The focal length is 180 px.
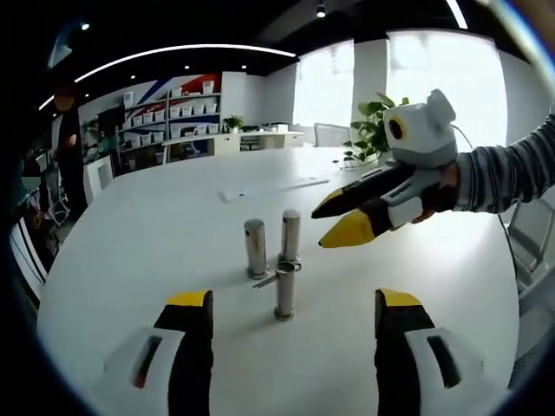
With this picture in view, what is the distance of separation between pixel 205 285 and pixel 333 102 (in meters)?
3.774

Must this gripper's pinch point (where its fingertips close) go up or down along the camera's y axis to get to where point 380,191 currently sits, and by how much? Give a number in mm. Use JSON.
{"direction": "up", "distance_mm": 82}

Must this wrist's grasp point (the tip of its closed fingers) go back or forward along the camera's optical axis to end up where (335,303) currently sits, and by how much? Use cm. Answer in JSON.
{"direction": "forward", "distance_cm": 5.1}

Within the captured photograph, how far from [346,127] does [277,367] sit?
6.804ft

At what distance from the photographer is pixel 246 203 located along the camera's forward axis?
0.365m

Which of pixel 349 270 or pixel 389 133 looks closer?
pixel 389 133

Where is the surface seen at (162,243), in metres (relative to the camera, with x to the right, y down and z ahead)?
(-0.192, 0.048, 0.227)

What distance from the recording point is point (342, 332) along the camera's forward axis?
0.136m

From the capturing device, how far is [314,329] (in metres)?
0.139

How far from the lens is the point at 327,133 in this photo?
163.1 centimetres

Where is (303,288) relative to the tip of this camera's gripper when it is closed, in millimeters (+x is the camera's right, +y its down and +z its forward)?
(12, 23, 69)

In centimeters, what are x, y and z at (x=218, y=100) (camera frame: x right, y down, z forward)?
(-202.7, -322.5, 428.4)

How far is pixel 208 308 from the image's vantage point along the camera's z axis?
0.086m

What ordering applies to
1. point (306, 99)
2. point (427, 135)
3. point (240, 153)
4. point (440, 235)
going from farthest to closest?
point (306, 99) > point (240, 153) > point (440, 235) > point (427, 135)

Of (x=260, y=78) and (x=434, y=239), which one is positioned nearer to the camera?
(x=434, y=239)

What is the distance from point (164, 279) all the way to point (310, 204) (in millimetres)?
294

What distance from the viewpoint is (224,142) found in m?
2.601

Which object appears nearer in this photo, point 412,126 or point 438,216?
point 412,126

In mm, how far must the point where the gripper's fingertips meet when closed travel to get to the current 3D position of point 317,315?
60

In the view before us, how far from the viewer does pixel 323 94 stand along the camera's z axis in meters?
3.193

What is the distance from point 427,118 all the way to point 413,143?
31mm

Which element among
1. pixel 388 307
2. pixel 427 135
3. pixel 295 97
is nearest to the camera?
pixel 388 307

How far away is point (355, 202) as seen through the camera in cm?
20.4

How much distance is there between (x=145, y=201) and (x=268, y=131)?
11.290 ft

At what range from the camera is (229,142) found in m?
2.645

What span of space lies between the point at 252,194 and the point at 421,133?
35.2 centimetres

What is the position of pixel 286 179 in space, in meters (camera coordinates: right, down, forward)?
(-0.008, -0.092, 0.513)
